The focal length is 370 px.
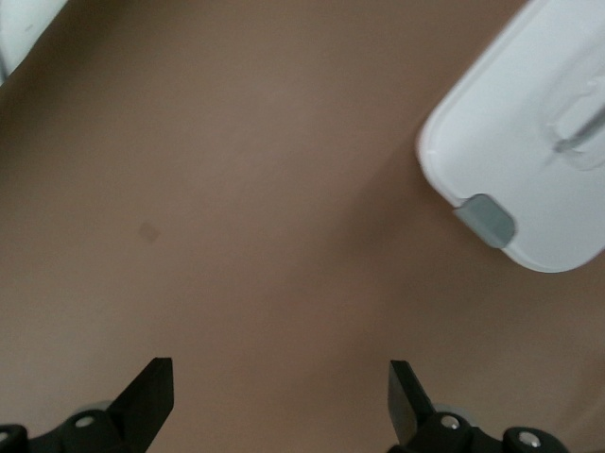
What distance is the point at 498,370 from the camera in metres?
0.497

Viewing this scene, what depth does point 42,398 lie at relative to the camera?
526 mm

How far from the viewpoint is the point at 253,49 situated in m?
0.435

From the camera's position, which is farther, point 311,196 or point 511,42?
point 311,196

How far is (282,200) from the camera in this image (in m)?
0.471

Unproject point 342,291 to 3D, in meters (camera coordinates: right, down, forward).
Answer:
(0.050, 0.081, 0.490)

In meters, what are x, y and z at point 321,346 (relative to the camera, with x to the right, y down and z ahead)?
(0.023, 0.161, 0.505)

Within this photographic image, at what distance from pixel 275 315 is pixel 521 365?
0.340 meters

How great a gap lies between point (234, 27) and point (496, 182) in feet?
1.125

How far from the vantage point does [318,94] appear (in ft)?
1.444

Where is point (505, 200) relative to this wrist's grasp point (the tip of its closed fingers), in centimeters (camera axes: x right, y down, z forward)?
(21.8, -9.3, 21.4)

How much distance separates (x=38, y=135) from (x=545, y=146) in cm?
57.4

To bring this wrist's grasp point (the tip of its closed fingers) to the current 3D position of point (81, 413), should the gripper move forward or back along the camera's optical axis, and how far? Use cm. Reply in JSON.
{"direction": "back", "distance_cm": 5.7}

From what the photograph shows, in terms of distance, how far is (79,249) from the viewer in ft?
1.570

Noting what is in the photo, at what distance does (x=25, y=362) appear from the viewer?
0.514m

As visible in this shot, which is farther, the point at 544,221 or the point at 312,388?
the point at 312,388

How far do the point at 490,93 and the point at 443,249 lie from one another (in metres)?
0.183

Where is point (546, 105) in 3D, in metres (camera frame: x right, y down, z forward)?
(0.231, -0.120, 0.348)

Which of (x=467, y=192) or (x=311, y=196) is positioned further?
(x=311, y=196)

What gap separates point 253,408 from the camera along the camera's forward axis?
52.5 centimetres

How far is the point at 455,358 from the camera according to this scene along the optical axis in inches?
19.67

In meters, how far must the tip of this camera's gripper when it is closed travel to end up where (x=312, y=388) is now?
0.389

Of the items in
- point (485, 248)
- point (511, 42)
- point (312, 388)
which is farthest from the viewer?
point (312, 388)

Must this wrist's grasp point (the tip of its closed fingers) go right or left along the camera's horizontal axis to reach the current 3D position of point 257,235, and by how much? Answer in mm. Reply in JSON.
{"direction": "left", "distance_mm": 52}

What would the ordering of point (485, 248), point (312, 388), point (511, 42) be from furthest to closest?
point (312, 388)
point (485, 248)
point (511, 42)

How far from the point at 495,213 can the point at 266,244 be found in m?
0.272

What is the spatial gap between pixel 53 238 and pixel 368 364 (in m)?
0.455
